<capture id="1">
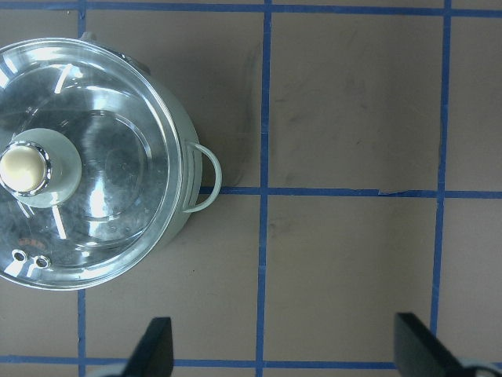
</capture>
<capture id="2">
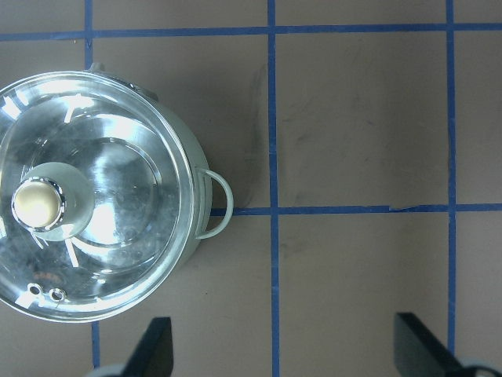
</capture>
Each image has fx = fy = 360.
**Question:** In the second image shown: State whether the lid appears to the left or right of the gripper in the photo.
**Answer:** Left

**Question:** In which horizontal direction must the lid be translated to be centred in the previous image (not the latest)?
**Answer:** Right

